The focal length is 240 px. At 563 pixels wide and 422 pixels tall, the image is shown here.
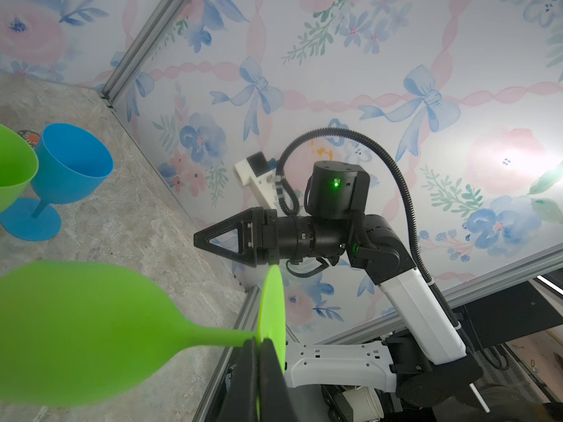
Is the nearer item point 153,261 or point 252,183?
point 252,183

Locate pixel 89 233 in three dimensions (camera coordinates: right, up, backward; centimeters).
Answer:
(-36.2, -3.9, -40.8)

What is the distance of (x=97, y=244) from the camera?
1.343 ft

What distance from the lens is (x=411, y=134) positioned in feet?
1.974

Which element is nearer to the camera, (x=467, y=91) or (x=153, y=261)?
(x=153, y=261)

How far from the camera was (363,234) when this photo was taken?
1.072ft

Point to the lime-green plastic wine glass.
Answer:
(63, 328)

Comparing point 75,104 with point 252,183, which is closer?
point 252,183

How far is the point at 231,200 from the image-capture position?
72.8 cm

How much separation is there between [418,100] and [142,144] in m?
0.770

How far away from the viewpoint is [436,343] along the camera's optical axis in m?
0.355

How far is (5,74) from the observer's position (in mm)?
420

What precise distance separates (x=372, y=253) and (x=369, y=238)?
20mm

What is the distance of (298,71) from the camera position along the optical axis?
607 mm

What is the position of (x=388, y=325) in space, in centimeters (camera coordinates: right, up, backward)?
(31.6, -32.5, -74.3)

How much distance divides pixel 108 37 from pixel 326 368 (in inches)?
33.49

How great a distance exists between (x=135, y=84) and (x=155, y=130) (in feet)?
0.431

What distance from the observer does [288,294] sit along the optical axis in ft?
2.584
